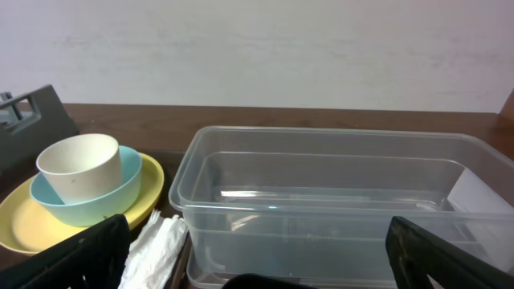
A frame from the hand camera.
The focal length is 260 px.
Give the along-axis distance from the fingertip plane to the cup at (79, 163).
Answer: Measured along the approach axis, the fingertips are short of the cup at (79, 163) by 21.0 cm.
Give the along-axis distance from the fingertip plane to the white napkin at (154, 250).
Answer: Measured along the approach axis, the fingertips are short of the white napkin at (154, 250) by 11.3 cm.
to point at the white napkin at (154, 250) how must the gripper move in left right and up down
Answer: Centering the claw on the white napkin at (154, 250) means moving it 9.8 cm to the left and 12.7 cm down.
